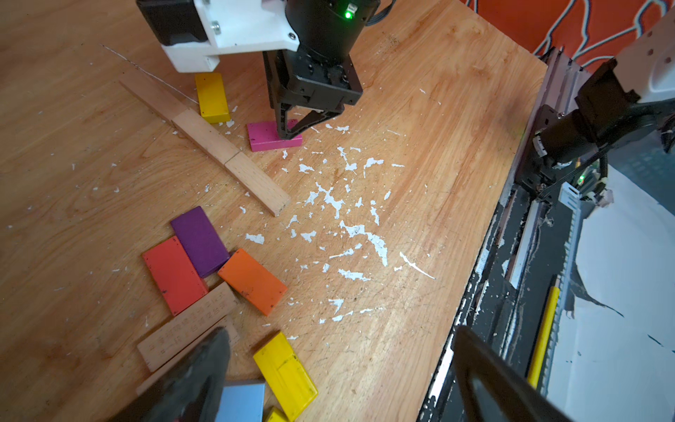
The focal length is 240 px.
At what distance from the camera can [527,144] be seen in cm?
40.7

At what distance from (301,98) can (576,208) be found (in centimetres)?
45.9

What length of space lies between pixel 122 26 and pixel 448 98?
475 millimetres

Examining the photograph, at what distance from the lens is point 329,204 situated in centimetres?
28.4

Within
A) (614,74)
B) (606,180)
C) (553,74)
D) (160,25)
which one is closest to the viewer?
(160,25)

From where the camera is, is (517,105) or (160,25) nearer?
(160,25)

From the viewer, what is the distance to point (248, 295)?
0.219 meters

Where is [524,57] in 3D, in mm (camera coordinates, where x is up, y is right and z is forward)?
(292, 387, 500)

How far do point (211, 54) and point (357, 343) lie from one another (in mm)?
268

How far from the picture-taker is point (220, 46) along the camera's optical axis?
16.4 centimetres

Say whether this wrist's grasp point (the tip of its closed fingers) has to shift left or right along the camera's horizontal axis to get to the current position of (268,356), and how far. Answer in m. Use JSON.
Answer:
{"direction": "left", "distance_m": 0.064}

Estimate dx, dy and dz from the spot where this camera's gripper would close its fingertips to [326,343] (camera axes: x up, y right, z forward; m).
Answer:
(-0.078, -0.015, 0.137)

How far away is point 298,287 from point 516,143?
1.367 ft

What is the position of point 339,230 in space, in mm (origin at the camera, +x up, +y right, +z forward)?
(-28, -2, 276)

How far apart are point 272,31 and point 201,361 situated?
0.189m

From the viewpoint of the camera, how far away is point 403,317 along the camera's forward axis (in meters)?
0.259

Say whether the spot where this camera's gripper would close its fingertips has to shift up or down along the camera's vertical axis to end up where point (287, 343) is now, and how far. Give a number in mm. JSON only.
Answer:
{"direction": "down", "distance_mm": 67}

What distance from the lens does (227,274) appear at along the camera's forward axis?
22.2 cm

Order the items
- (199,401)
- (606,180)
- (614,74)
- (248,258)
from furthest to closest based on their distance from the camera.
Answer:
1. (606,180)
2. (614,74)
3. (248,258)
4. (199,401)

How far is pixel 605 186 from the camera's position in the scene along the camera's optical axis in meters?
0.414

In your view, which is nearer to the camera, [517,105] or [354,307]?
[354,307]

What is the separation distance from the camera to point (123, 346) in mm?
199

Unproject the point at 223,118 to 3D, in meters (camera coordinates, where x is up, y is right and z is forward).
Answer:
(0.096, -0.142, 0.283)

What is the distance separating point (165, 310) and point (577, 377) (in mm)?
461

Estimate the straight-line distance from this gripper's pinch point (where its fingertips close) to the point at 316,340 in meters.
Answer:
0.157

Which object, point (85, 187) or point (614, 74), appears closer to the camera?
point (85, 187)

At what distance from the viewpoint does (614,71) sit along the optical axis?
0.997 ft
